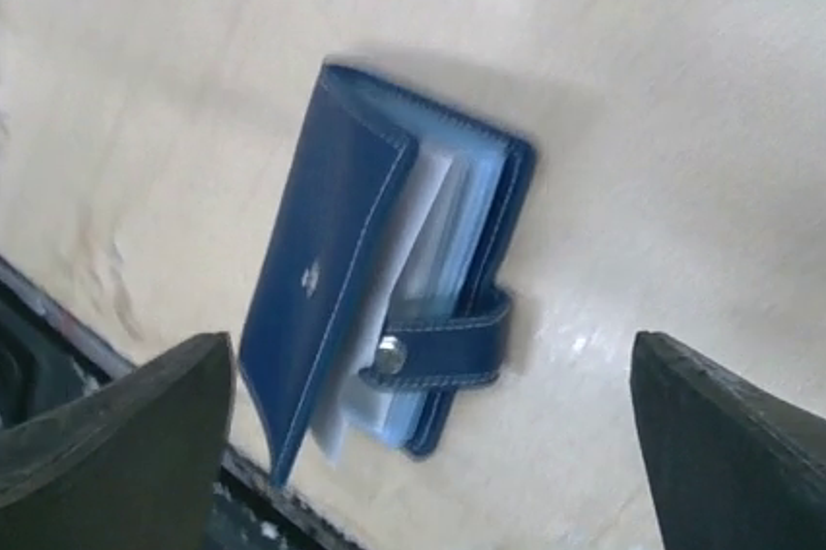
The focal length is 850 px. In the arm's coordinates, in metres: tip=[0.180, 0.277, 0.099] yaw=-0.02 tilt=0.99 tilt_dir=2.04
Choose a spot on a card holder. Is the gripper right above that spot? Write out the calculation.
Card holder: at (373, 334)
Where the gripper would land: (630, 315)
Offset right in the image ≈ -0.057 m
Offset up in the image ≈ -0.006 m
Image right, in the arm's axes = (cos(yaw), sin(yaw)) = (cos(-0.02), sin(-0.02)) = (1.000, -0.020)
Image up, in the arm's axes = (-sin(yaw), cos(yaw)) = (0.020, 1.000)
Move = offset right × image right + offset up × image up = -0.057 × (1.000, -0.020) + (-0.006) × (0.020, 1.000) = (-0.057, -0.005) m
Target = tip + move = (0.180, 0.277) + (-0.057, -0.005) = (0.123, 0.272) m
Length of the move = √((-0.057)² + (-0.005)²) = 0.057 m
Lined up (within 0.02 m)? 0.057 ≥ 0.02, so no
